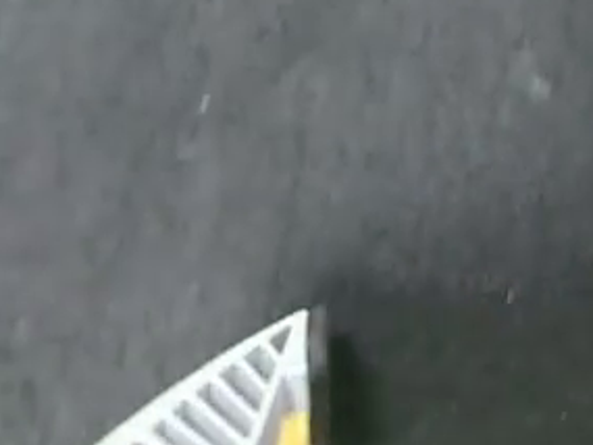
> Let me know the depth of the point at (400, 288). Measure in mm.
132mm
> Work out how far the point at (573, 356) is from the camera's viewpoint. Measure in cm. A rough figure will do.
13cm
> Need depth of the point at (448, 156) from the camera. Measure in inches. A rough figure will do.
5in
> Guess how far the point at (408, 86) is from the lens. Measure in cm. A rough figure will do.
13cm
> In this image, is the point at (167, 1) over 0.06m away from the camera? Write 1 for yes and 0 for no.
1
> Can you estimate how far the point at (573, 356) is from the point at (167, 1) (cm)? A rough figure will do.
8cm
